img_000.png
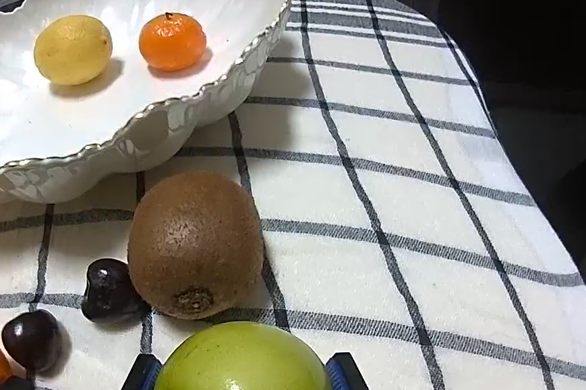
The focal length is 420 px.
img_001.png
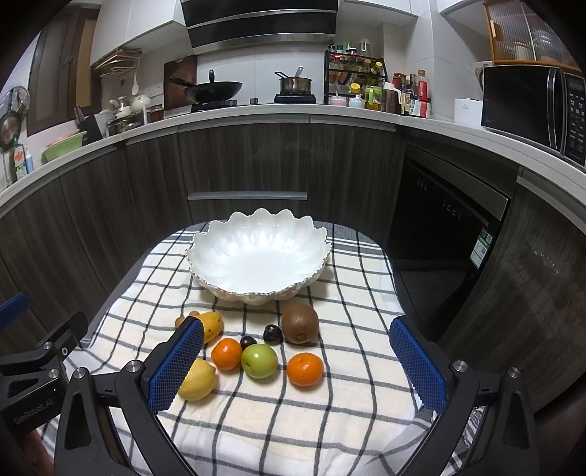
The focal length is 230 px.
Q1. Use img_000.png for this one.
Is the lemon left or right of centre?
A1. Left

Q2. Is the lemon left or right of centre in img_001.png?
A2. Left

